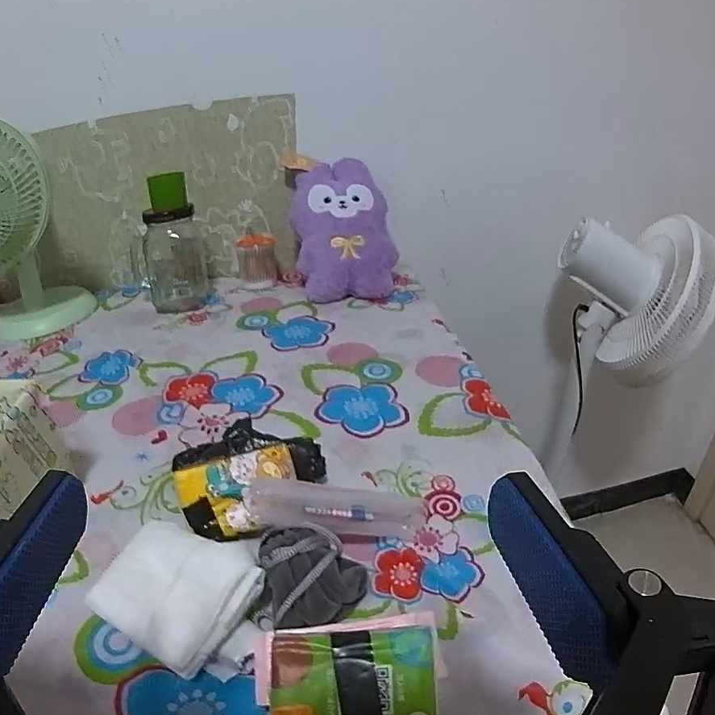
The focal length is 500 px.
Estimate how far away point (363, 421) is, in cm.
40.4
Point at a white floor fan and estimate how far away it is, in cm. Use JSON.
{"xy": [655, 290], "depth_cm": 57.6}
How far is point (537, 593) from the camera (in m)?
0.081
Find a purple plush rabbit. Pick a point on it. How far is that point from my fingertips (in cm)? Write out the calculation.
Where the fingertips would meet: pixel (291, 472), depth ≈ 12.9 cm
Purple plush rabbit: pixel (338, 210), depth ≈ 64.7 cm
Ahead = object depth - fingertip depth = 64.7 - 12.9 = 51.8 cm
Right of the fingertips ≈ 6.7 cm
Down from the fingertips ≈ -20.3 cm
Total distance = √(ahead² + right² + down²) = √(51.8² + 6.7² + (-20.3)²) = 56.0 cm
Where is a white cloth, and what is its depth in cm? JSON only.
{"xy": [176, 592], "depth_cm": 22.3}
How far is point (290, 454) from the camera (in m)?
0.305
